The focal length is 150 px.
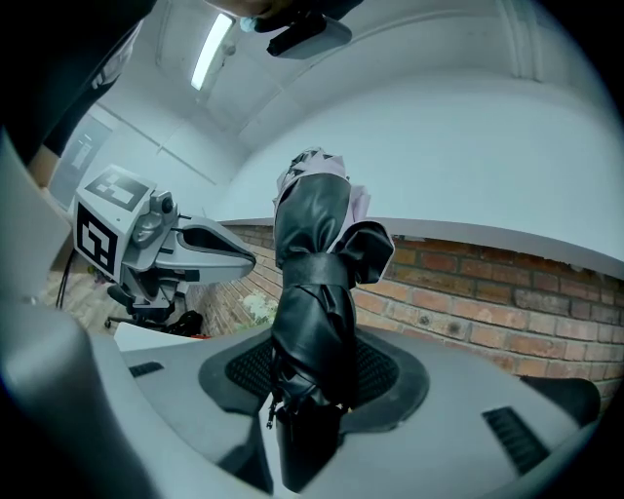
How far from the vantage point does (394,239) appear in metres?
0.461

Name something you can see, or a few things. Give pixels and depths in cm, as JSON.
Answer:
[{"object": "folded umbrella", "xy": [312, 258], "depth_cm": 9.3}]

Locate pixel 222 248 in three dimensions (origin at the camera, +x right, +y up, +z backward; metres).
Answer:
(-0.116, 0.003, -0.170)

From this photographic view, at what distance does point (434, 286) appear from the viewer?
0.336 metres

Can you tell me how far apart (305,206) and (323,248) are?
32 millimetres

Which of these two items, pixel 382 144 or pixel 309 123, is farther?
pixel 309 123

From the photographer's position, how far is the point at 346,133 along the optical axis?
678mm

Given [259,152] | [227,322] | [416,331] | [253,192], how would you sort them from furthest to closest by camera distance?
[259,152] > [253,192] > [227,322] > [416,331]

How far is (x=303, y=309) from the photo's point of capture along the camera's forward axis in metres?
0.080

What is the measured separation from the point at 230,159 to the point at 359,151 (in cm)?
270.5

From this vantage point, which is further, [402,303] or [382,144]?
[382,144]

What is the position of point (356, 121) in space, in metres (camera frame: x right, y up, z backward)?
(0.248, 0.759, -0.682)

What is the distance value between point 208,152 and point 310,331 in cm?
312.1

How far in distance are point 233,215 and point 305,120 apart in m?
1.289

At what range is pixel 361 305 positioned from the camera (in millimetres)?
444

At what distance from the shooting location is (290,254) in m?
0.098

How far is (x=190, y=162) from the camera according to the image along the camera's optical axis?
1779mm

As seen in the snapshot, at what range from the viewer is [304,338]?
73mm
